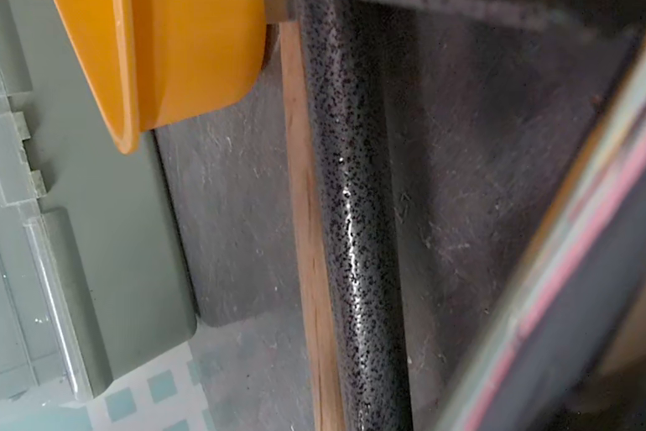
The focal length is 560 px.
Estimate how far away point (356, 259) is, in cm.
16.9
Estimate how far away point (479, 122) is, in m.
0.17
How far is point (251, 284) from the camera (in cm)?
39.7
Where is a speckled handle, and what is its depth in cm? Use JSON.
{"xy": [340, 23], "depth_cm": 15.5}
